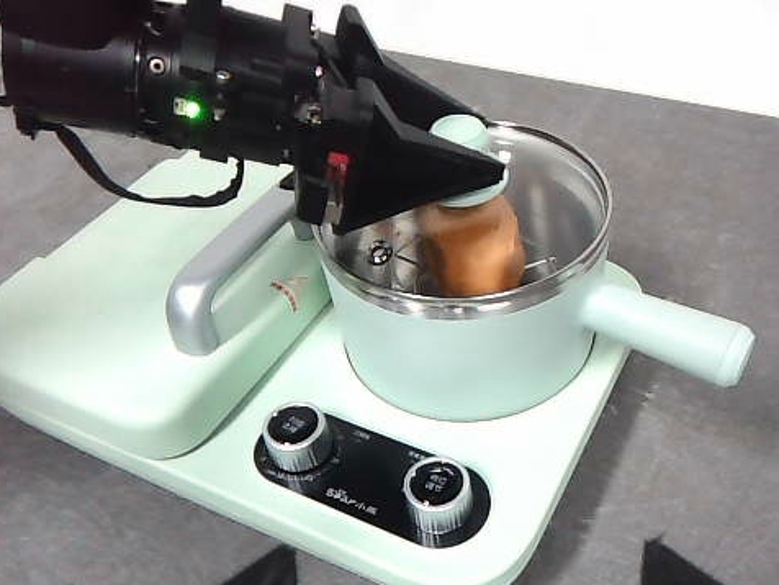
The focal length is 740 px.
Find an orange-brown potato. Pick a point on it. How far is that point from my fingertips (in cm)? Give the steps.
Where the fingertips would meet: pixel (470, 568), depth ≈ 12.3 cm
Orange-brown potato: pixel (477, 246), depth ≈ 38.1 cm
Ahead = object depth - fingertip depth = 38.1 - 12.3 = 25.8 cm
Right of the fingertips ≈ 0.5 cm
Down from the fingertips ≈ -10.4 cm
Distance = √(ahead² + right² + down²) = √(25.8² + 0.5² + (-10.4)²) = 27.8 cm
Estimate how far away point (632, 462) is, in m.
0.450
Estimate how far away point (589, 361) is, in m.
0.432
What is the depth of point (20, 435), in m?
0.487
